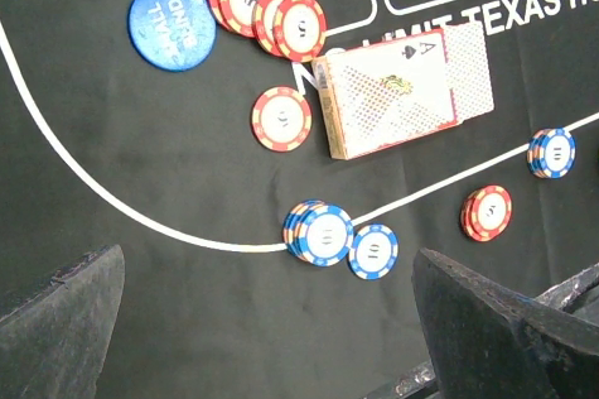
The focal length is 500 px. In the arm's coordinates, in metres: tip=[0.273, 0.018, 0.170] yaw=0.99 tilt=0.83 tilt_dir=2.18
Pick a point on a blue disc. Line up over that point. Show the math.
Blue disc: pixel (172, 22)
Going straight down, the gripper lands at: (168, 201)
Error right in the picture ≈ 0.002 m
Error up in the picture ≈ 0.102 m
Picture right, in the arm's axes = (cos(yaw), sin(yaw)) = (cos(0.99), sin(0.99)) = (0.549, 0.836)
Picture up, in the arm's axes = (-sin(yaw), cos(yaw)) = (-0.836, 0.549)
Move = error right × picture right + error up × picture up = 0.002 × (0.549, 0.836) + 0.102 × (-0.836, 0.549) = (-0.084, 0.058) m
Target = tip + move = (0.273, 0.018) + (-0.084, 0.058) = (0.189, 0.076) m
Length of the move = √((-0.084)² + 0.058²) = 0.102 m
Lined up before the move (within 0.02 m)? 0.102 ≥ 0.02, so no
